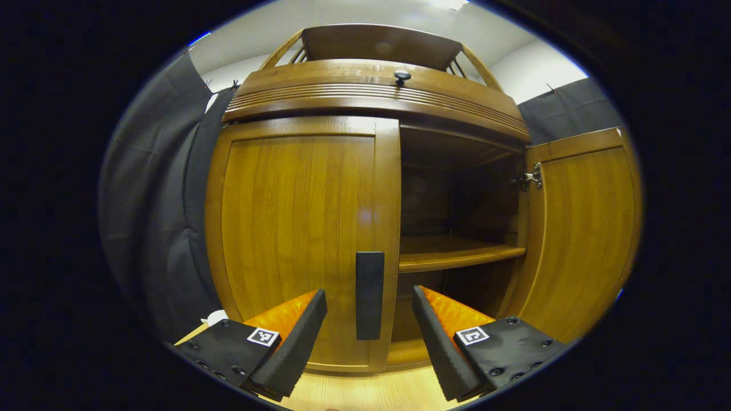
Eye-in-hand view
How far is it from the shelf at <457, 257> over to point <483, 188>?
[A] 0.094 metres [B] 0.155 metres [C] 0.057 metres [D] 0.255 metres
D
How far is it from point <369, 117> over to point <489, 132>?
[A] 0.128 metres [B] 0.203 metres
B
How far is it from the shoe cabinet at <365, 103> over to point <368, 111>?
0.015 metres
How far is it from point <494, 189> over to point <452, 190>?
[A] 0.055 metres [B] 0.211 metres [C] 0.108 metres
B
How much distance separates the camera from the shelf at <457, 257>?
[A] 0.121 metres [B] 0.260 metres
B
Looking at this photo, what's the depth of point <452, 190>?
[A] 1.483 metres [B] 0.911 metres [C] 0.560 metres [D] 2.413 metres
C
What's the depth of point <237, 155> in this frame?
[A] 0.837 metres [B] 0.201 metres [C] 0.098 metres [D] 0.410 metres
B
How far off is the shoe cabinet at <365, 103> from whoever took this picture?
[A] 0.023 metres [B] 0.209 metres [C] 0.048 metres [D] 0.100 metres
B
